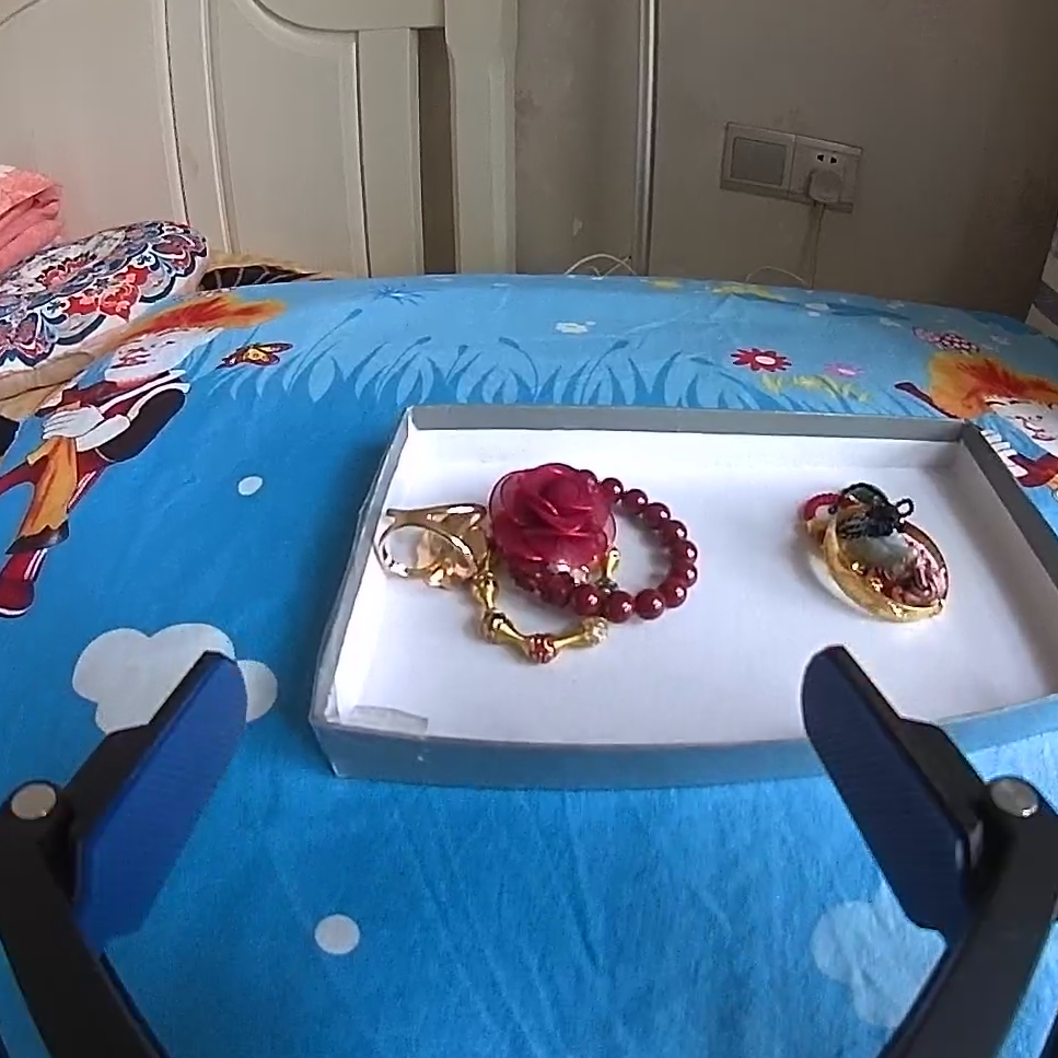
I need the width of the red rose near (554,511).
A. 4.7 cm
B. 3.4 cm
A. 4.7 cm
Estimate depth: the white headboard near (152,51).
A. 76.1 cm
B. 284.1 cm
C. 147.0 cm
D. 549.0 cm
A. 76.1 cm
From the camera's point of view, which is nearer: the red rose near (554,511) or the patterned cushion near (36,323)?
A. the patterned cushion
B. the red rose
B. the red rose
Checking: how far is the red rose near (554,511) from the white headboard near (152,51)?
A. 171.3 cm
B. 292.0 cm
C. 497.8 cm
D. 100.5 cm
D. 100.5 cm
